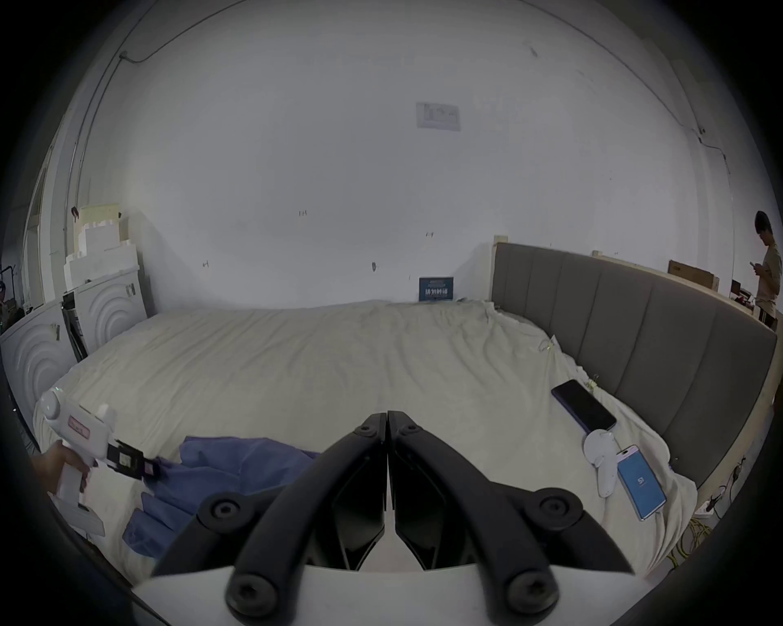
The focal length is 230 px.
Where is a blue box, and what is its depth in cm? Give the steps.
Position in the image: (436, 287)
Endpoints: (419, 289), (453, 288)
Size in the image = √((453 − 419)² + (289 − 288)²) = 34 px
Actual size ≈ 17.8 cm
Distance from the camera = focal length × actual size / size in the image = 230 × 17.8 / 34 = 120.4 cm
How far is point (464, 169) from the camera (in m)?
0.97
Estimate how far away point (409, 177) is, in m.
0.98
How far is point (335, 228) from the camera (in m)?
1.04
